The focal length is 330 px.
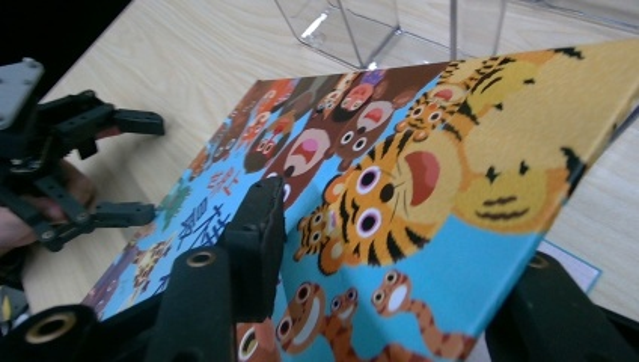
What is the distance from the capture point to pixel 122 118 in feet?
0.976

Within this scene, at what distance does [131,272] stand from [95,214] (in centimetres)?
5.3

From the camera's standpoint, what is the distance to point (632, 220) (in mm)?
167

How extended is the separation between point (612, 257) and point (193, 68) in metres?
0.370

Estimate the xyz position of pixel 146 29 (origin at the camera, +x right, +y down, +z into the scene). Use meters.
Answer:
(-0.218, -0.191, 0.412)

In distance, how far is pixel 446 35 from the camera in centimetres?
24.7

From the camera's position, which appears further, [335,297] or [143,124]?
[143,124]

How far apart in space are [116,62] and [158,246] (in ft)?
0.995

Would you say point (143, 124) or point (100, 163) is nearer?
point (143, 124)

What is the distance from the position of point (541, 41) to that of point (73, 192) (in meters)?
0.388

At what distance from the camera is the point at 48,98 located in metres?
0.440

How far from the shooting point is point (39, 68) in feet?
0.740

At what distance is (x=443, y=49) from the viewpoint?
242 millimetres

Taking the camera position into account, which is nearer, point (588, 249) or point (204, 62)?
point (588, 249)

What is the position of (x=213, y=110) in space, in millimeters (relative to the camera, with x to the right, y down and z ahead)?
(-100, -66, 311)

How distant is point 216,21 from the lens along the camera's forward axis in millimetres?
360

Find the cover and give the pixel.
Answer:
(452,151)

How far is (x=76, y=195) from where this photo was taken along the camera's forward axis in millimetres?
294
